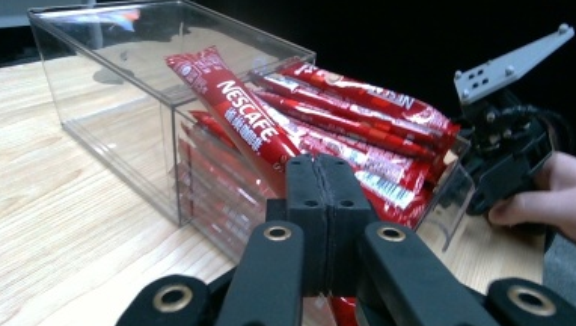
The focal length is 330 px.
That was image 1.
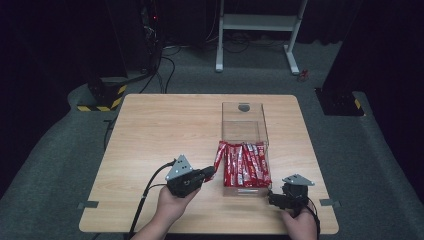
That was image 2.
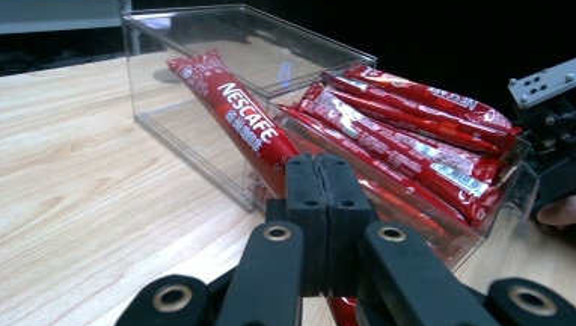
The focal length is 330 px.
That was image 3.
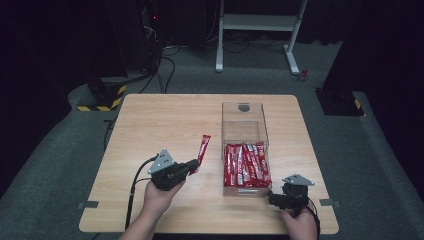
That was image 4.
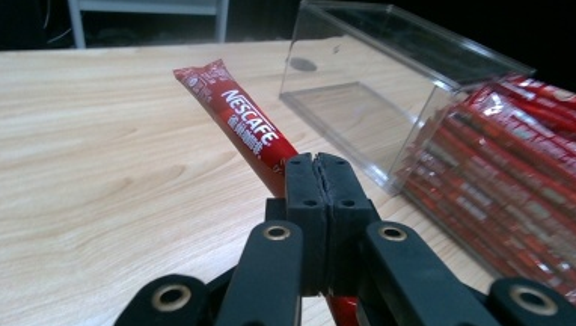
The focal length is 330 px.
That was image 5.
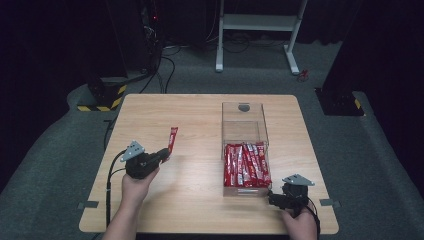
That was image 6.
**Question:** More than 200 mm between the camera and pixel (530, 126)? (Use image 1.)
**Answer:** yes

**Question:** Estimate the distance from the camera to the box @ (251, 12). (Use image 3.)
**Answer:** 383 mm

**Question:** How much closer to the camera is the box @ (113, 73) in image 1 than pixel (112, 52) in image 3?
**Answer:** 1620 mm

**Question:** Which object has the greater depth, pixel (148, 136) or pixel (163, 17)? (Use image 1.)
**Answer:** pixel (163, 17)

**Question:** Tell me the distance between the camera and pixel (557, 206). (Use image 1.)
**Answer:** 252 mm

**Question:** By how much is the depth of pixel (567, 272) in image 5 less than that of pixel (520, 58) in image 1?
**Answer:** 37 mm

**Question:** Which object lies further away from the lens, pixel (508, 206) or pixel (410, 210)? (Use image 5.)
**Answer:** pixel (410, 210)

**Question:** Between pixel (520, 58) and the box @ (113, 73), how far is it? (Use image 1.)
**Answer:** 296 mm

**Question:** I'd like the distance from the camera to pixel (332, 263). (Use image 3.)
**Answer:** 82 mm

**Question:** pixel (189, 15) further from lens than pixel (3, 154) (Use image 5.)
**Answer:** yes

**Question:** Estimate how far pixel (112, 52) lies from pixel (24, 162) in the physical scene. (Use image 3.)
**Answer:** 1851 mm

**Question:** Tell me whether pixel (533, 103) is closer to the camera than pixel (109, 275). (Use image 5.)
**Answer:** no

